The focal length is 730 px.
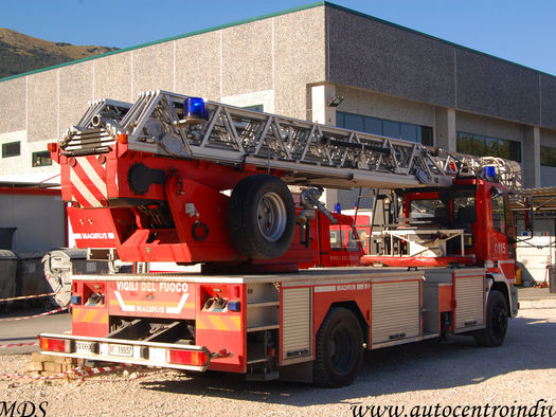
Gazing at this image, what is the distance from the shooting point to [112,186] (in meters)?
7.74

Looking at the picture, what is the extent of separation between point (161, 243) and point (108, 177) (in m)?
1.14

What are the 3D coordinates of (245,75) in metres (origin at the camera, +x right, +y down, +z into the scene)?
(-1.21, -4.91, 26.91)

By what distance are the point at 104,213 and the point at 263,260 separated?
199cm

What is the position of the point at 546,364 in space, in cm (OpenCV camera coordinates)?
(395, 229, 1061)

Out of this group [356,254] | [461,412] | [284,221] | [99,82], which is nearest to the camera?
[461,412]

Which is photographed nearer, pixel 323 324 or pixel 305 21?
pixel 323 324

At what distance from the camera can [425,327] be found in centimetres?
1107

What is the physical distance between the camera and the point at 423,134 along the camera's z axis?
98.5ft

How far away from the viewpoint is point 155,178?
7.99 m

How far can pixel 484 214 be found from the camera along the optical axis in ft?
41.5

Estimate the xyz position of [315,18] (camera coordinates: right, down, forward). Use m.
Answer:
(1.26, -6.45, 24.69)

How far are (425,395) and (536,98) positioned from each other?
31.2m

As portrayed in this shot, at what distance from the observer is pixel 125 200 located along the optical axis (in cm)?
791

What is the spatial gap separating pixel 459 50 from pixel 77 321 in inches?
987

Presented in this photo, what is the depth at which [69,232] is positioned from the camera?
78.9 ft

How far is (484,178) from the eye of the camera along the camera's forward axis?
515 inches

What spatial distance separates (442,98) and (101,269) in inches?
662

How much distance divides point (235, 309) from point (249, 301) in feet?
0.69

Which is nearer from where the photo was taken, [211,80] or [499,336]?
[499,336]

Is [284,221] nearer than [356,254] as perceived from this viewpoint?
Yes

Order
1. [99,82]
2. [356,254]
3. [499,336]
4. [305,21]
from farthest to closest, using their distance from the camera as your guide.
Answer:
[99,82]
[305,21]
[356,254]
[499,336]

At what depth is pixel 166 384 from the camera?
367 inches
